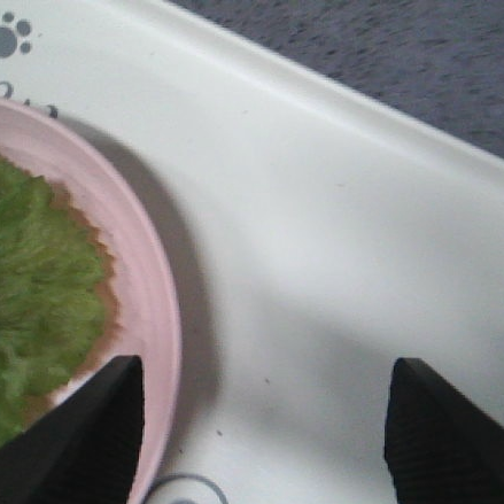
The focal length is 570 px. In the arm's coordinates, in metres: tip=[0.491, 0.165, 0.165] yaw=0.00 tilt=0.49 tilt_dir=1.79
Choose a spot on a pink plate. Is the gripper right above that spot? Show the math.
Pink plate: at (36, 142)
Going straight down, the gripper lands at: (294, 365)
Gap right in the picture ≈ -0.104 m
Gap up in the picture ≈ 0.086 m
Picture right, in the arm's axes = (cos(yaw), sin(yaw)) = (cos(0.00), sin(0.00)) = (1.000, 0.000)
Picture up, in the arm's axes = (-sin(yaw), cos(yaw)) = (0.000, 1.000)
Move = gap right × picture right + gap up × picture up = -0.104 × (1.000, 0.000) + 0.086 × (0.000, 1.000) = (-0.104, 0.086) m
Target = tip + move = (0.491, 0.165) + (-0.104, 0.086) = (0.387, 0.251) m
Distance to move = √((-0.104)² + 0.086²) = 0.135 m
Lined up (within 0.02 m)? 0.135 ≥ 0.02, so no
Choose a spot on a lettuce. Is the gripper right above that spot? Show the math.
Lettuce: at (2, 307)
Going straight down, the gripper lands at: (294, 365)
Gap right in the picture ≈ -0.110 m
Gap up in the picture ≈ 0.021 m
Picture right, in the arm's axes = (cos(yaw), sin(yaw)) = (cos(0.00), sin(0.00)) = (1.000, 0.000)
Picture up, in the arm's axes = (-sin(yaw), cos(yaw)) = (0.000, 1.000)
Move = gap right × picture right + gap up × picture up = -0.110 × (1.000, 0.000) + 0.021 × (0.000, 1.000) = (-0.110, 0.021) m
Target = tip + move = (0.491, 0.165) + (-0.110, 0.021) = (0.381, 0.186) m
Distance to move = √((-0.110)² + 0.021²) = 0.112 m
Lined up (within 0.02 m)? 0.112 ≥ 0.02, so no
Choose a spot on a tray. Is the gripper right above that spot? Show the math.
Tray: at (342, 240)
Going straight down, the gripper lands at: (294, 365)
Gap right in the picture ≈ 0.019 m
Gap up in the picture ≈ 0.050 m
Picture right, in the arm's axes = (cos(yaw), sin(yaw)) = (cos(0.00), sin(0.00)) = (1.000, 0.000)
Picture up, in the arm's axes = (-sin(yaw), cos(yaw)) = (0.000, 1.000)
Move = gap right × picture right + gap up × picture up = 0.019 × (1.000, 0.000) + 0.050 × (0.000, 1.000) = (0.019, 0.050) m
Target = tip + move = (0.491, 0.165) + (0.019, 0.050) = (0.510, 0.215) m
Distance to move = √(0.019² + 0.050²) = 0.053 m
Lined up (within 0.02 m)? 0.053 ≥ 0.02, so no
